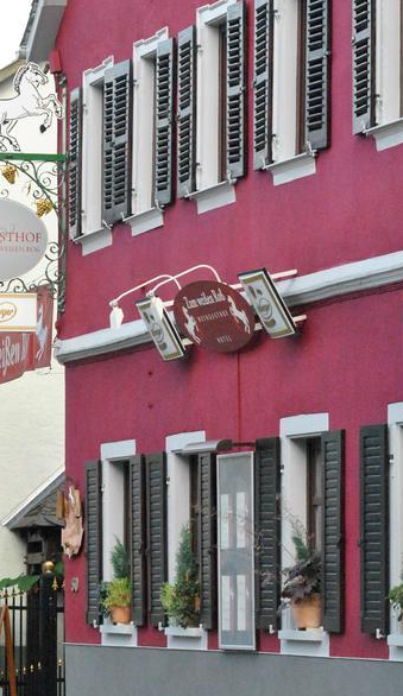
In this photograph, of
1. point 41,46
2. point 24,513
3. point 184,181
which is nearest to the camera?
point 184,181

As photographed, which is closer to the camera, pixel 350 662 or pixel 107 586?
pixel 350 662

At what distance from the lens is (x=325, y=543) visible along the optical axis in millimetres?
17361

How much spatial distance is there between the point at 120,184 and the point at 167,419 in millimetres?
2403

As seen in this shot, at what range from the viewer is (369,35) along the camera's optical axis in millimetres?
16698

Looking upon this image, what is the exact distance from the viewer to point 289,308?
18150 mm

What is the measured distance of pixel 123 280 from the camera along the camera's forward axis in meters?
21.6

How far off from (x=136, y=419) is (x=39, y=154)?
268 cm

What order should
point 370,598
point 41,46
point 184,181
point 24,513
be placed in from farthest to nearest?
1. point 24,513
2. point 41,46
3. point 184,181
4. point 370,598

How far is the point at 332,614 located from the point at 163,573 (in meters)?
3.61

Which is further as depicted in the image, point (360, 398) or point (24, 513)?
point (24, 513)

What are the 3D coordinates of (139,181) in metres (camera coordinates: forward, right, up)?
(21.29, -0.56, 1.50)

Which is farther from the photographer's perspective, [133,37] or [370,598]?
[133,37]

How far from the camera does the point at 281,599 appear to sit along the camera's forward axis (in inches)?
711

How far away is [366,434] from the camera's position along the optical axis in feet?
54.9

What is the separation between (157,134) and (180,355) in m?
2.13

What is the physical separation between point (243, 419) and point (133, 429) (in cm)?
255

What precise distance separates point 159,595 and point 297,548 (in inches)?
122

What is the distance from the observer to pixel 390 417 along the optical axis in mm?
16465

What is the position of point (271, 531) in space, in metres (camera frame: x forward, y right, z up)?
(18.25, 0.54, -1.41)

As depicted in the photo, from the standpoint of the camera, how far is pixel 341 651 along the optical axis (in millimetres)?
17139

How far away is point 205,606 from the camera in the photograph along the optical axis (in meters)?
19.5

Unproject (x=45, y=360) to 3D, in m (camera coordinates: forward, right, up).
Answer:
(22.35, -1.47, -0.12)
